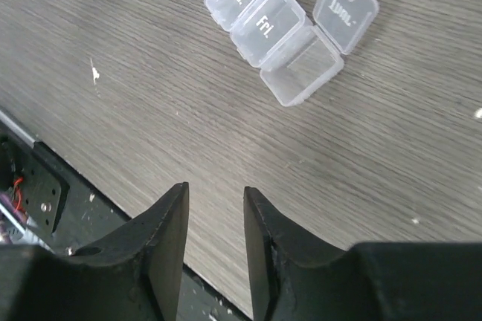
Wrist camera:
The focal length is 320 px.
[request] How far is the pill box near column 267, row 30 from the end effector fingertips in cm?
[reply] 9.7
